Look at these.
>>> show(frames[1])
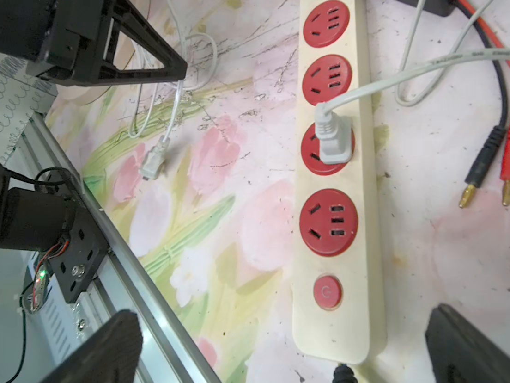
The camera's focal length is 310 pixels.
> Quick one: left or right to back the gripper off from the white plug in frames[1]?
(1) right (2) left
2
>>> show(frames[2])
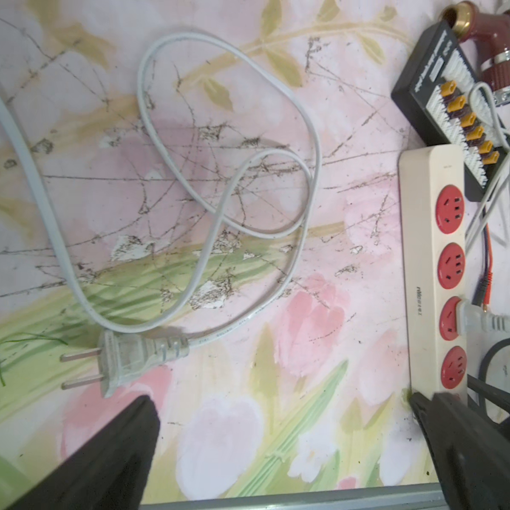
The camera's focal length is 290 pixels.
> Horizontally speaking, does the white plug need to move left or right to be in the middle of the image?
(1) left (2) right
2
